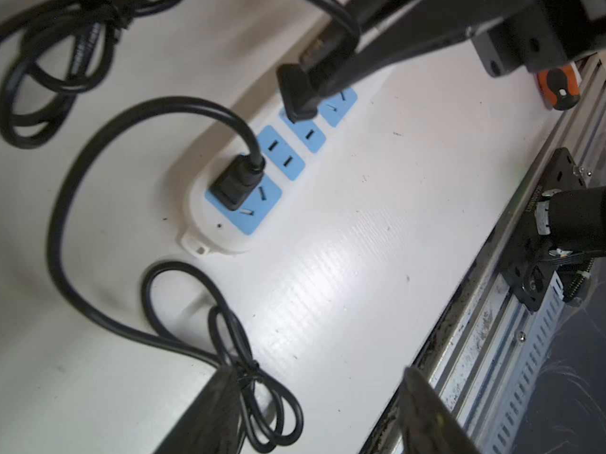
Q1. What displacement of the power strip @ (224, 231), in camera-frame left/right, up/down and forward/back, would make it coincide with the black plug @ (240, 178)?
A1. Right: 0 in, up: 1 in, back: 0 in.

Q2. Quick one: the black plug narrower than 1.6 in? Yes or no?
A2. Yes.

